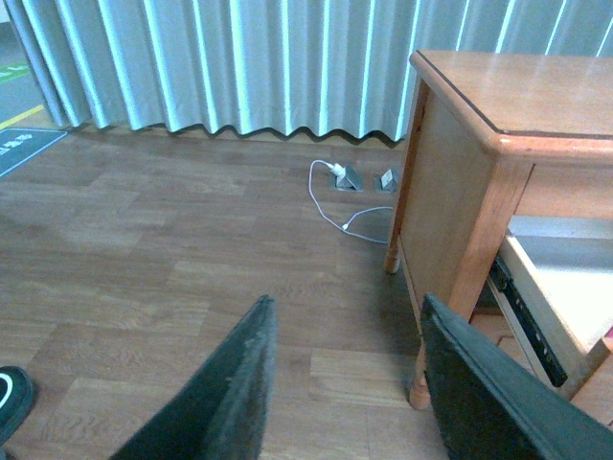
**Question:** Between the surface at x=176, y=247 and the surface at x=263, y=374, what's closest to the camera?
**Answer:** The surface at x=263, y=374

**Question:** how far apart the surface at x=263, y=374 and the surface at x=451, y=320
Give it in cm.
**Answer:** 4.3 centimetres

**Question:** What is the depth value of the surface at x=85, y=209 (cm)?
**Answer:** 119.8 centimetres

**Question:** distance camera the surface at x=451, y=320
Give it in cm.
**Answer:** 8.4 centimetres

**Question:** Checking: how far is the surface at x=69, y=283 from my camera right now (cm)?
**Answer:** 93.2 centimetres

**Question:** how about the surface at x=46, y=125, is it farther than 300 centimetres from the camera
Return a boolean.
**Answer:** False

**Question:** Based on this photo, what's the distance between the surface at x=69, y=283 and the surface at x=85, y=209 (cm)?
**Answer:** 35.2 centimetres

